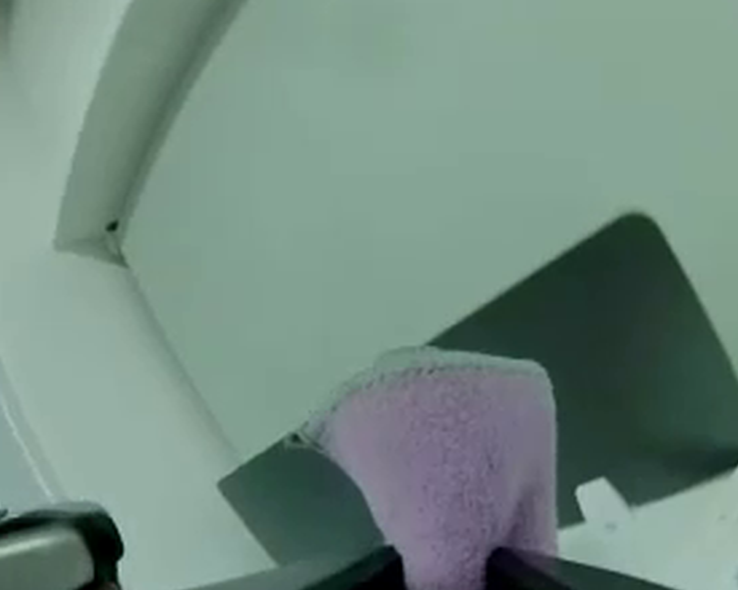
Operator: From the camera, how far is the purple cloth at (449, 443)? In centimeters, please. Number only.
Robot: 9.3
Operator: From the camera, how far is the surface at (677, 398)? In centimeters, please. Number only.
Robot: 25.9
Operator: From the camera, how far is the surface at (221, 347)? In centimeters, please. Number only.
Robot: 93.1
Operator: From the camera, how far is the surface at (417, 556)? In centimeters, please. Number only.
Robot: 8.6
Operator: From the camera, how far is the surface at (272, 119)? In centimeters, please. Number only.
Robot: 70.5
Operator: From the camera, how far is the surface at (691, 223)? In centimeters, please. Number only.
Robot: 37.9
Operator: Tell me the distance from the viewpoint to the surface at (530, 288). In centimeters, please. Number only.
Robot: 31.7
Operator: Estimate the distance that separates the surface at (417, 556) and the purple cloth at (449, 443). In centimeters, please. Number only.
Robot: 3.0
